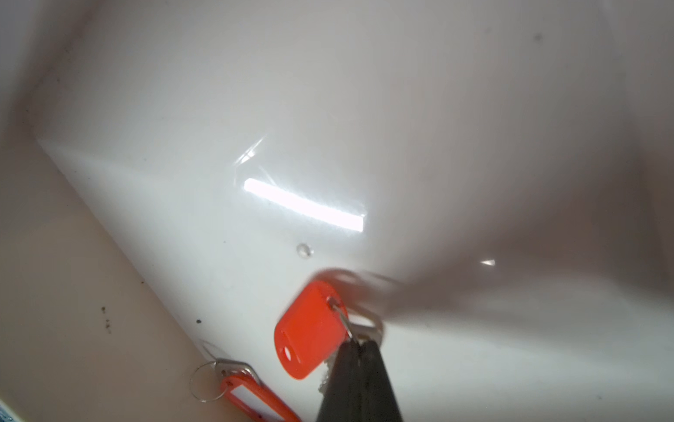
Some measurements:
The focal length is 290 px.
Question: Tell me the distance between the camera and the red-tagged key at pixel (306, 330). Answer in metres.
Answer: approximately 0.111 m

Question: Tell me the distance between the camera and the surface at (162, 152). Answer in metres.
Answer: approximately 0.104 m

Question: Tell me the distance between the camera and the surface at (66, 388). Answer in metres.
Answer: approximately 0.119 m

Question: Tell me the distance between the camera and the surface at (550, 379). Answer in metres.
Answer: approximately 0.093 m

